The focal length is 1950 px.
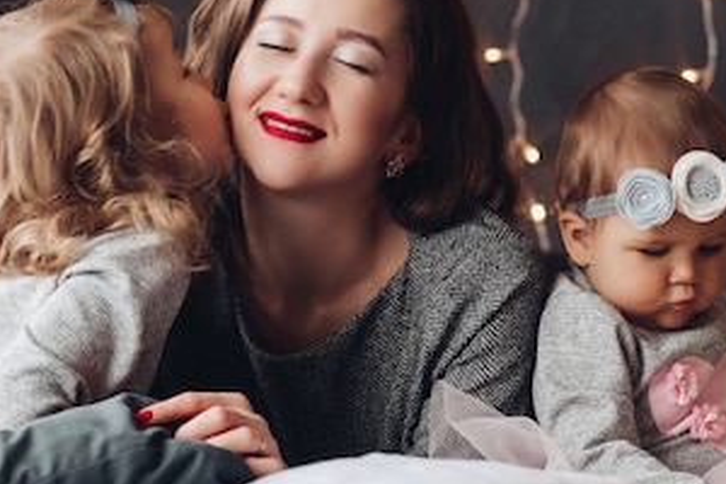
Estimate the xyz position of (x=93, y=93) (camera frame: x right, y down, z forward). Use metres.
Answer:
(-0.28, -0.15, 2.02)

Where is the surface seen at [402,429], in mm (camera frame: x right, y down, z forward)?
(46, 216, 2254)

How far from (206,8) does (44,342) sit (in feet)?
2.07

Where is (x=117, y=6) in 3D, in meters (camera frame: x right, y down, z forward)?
(-0.27, -0.26, 2.14)

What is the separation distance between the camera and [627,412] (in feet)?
6.75

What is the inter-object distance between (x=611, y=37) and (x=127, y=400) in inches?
83.0

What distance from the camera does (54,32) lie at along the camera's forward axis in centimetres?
205

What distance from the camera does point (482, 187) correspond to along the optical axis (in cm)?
232

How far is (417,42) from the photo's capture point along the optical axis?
7.33 ft

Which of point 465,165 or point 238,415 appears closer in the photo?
point 238,415

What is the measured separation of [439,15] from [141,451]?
2.61 feet

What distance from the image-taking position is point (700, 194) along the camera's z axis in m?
2.10

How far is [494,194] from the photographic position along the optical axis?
7.68 ft

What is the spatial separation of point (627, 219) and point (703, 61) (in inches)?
64.2

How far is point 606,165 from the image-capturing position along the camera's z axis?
2178 millimetres

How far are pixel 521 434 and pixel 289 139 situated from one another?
41 centimetres

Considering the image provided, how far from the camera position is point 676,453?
2.10 meters

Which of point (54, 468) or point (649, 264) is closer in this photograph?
point (54, 468)

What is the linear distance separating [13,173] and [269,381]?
1.38ft

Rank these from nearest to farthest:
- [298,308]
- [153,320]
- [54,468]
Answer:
[54,468] → [153,320] → [298,308]

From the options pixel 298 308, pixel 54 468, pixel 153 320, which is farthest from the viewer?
pixel 298 308

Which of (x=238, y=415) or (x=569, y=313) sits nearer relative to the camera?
(x=238, y=415)

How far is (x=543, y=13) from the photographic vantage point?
367 centimetres
